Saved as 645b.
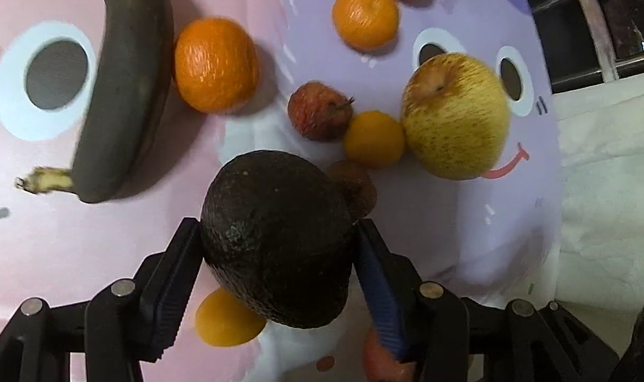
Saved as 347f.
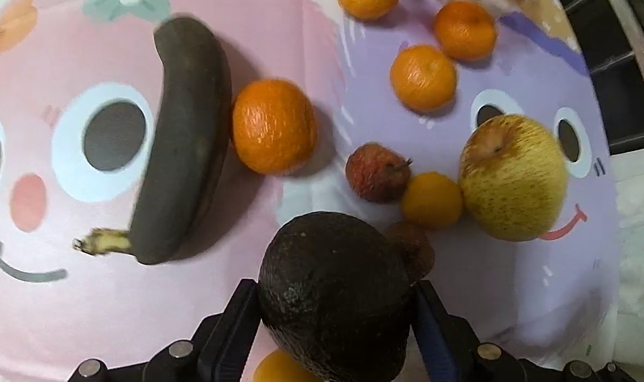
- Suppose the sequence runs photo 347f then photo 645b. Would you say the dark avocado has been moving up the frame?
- Yes.
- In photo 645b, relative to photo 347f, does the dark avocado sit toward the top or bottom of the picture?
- Top.
